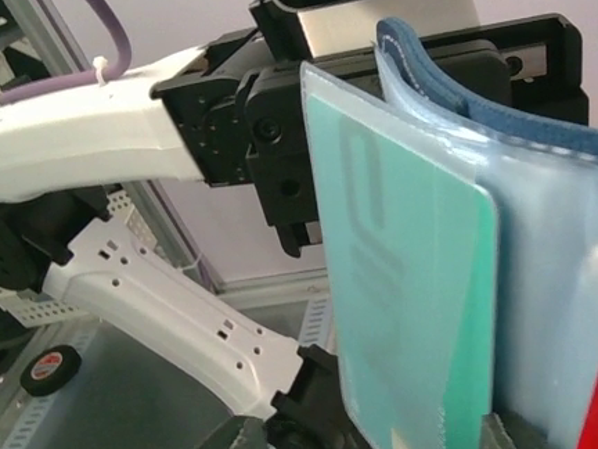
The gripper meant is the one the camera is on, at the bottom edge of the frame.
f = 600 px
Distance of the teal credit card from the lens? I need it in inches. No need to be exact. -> 4
